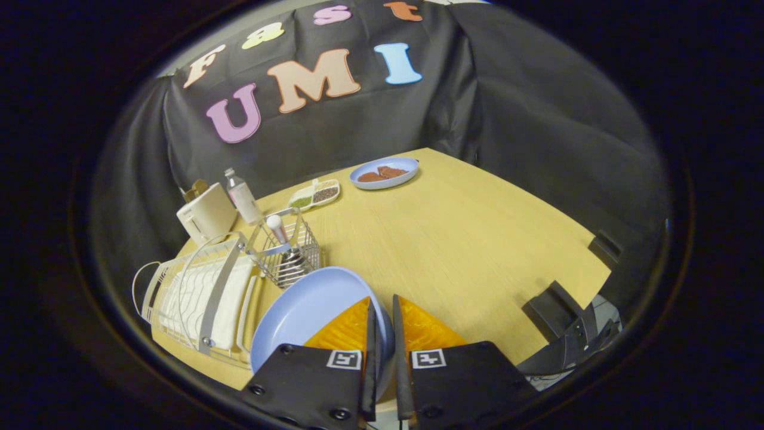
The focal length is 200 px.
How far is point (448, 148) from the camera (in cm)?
86.5
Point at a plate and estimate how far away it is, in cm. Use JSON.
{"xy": [404, 163], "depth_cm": 57.4}
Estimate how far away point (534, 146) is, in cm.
58.6
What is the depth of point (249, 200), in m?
0.47
